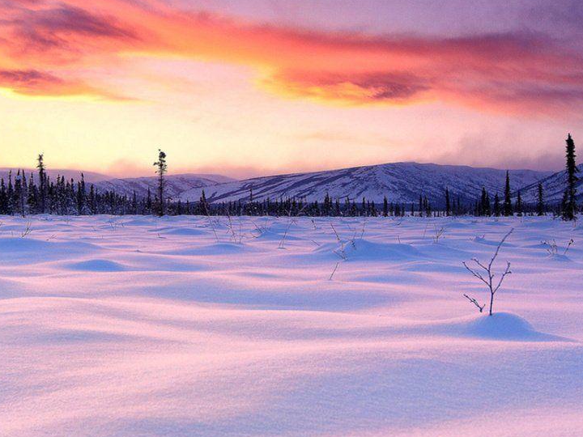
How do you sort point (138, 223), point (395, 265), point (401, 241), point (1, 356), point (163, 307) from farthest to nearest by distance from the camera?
1. point (138, 223)
2. point (401, 241)
3. point (395, 265)
4. point (163, 307)
5. point (1, 356)

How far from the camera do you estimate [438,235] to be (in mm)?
15254

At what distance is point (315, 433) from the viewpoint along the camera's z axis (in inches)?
92.7

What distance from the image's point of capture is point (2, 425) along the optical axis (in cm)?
233

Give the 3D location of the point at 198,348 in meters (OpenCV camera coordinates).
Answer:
(-0.56, 0.74, 3.74)

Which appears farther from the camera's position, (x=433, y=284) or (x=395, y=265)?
(x=395, y=265)

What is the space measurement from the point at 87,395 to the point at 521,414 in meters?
1.69

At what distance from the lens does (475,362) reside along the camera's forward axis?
10.8ft

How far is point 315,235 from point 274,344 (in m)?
12.5

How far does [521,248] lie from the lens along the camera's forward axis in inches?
540

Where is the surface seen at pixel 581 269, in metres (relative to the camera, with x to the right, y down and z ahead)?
(3.82, 0.65, 9.84)

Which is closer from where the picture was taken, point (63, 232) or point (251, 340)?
point (251, 340)

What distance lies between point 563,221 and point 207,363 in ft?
84.3

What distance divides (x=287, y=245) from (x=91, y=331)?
907cm

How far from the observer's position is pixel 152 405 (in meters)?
2.54

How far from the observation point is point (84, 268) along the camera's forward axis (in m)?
7.84

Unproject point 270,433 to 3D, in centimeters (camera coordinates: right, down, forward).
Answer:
(-10, 74, 233)

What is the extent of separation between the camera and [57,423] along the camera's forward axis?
7.64ft

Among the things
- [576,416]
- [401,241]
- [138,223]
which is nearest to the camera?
[576,416]

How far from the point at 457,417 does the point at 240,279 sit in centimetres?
445

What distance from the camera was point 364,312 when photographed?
5.54 meters

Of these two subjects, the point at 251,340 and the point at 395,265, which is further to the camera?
the point at 395,265

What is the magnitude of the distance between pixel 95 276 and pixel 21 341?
348 cm
